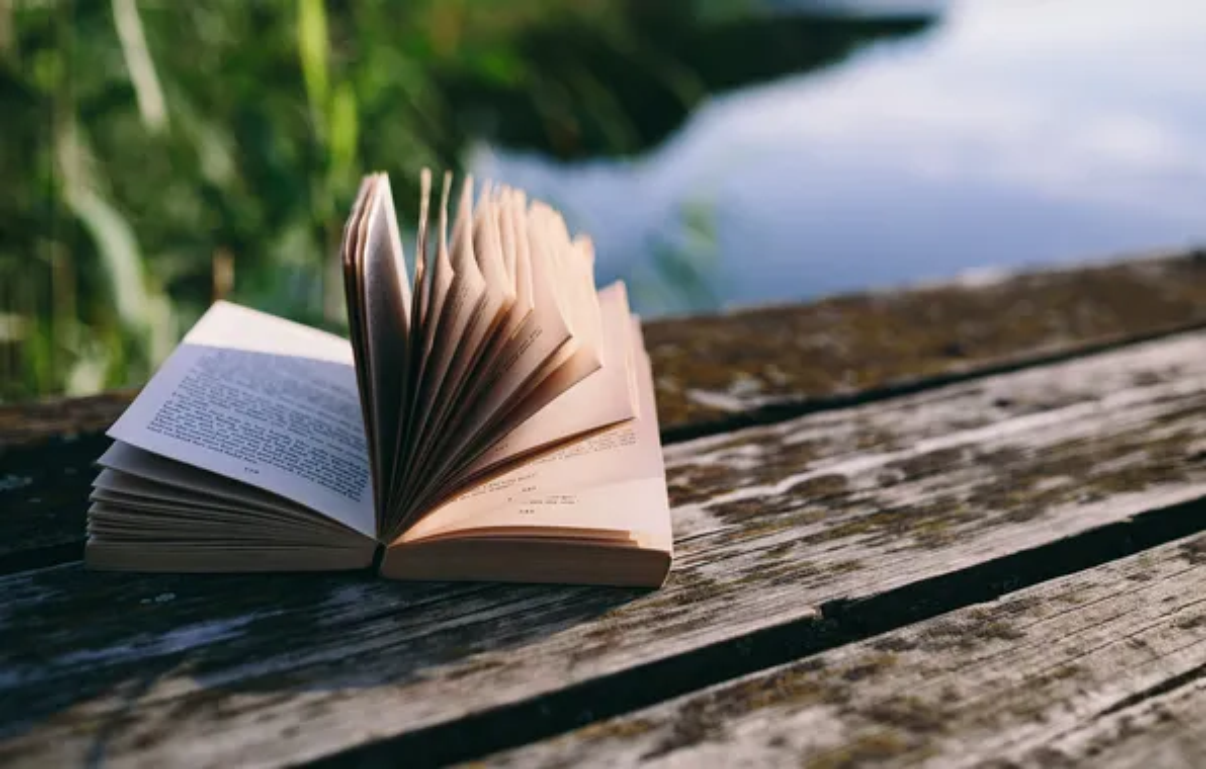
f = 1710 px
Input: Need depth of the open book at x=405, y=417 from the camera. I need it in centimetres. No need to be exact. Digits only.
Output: 63
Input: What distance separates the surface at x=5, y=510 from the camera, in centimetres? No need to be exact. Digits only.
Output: 70
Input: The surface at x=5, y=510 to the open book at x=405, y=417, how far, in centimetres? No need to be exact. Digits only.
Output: 19
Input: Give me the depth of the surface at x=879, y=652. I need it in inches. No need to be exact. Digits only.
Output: 24
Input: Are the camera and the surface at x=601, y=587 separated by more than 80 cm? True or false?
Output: false
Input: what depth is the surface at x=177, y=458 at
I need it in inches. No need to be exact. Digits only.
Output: 25
